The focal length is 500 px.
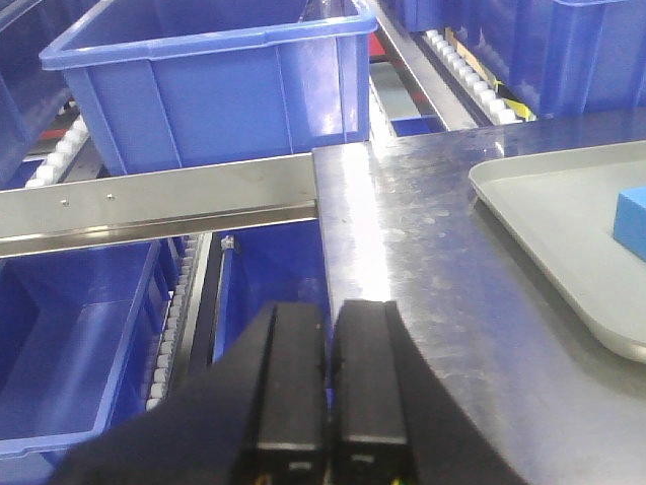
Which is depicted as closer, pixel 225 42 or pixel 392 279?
pixel 392 279

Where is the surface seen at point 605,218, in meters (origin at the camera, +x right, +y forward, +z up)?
(0.209, 0.380, 0.018)

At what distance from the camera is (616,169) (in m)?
0.44

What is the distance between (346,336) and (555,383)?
208 millimetres

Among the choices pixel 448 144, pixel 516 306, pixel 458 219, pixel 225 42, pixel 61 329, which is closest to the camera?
pixel 516 306

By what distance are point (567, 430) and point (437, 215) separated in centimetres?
20.6

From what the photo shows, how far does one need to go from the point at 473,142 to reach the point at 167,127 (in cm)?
33.5

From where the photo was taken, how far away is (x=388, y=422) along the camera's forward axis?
7.9 centimetres

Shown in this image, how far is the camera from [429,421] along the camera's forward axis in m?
0.08

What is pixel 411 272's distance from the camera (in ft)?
1.16

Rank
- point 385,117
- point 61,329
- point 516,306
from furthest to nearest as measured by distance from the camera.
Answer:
point 61,329 > point 385,117 > point 516,306

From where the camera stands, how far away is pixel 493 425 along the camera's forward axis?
249 mm

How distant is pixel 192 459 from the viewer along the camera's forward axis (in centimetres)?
6.5

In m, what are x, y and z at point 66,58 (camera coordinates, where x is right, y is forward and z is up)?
(-0.251, 0.485, 0.181)

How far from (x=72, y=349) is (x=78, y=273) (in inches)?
7.06

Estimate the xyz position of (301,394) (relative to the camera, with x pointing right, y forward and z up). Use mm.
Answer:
(-4, 88, -26)

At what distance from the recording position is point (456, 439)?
0.07 m

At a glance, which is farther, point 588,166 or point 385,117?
point 385,117

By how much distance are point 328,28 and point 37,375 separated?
1.04 m

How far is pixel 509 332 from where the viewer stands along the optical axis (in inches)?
11.75

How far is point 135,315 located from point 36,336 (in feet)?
1.38

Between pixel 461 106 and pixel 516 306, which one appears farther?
pixel 461 106

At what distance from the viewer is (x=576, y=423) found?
0.25m
